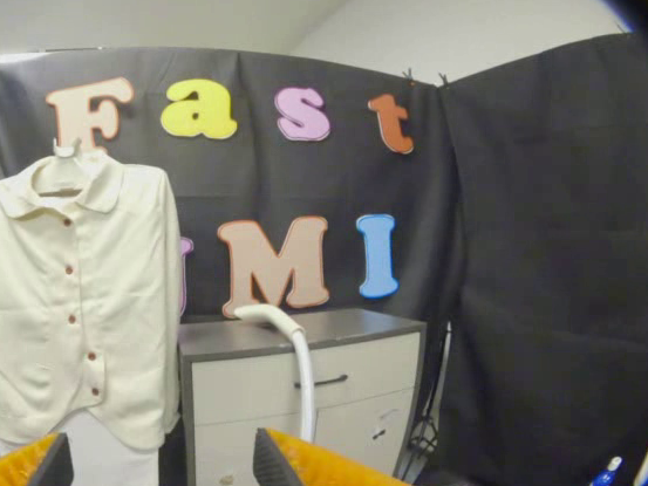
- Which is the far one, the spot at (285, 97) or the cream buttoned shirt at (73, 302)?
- The spot at (285, 97).
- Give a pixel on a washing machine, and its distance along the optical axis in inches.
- Not in the image.
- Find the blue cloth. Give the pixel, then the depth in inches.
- No blue cloth visible.
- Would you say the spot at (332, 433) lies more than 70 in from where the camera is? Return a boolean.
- False
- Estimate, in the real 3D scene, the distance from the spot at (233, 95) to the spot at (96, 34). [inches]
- 56.7 in.
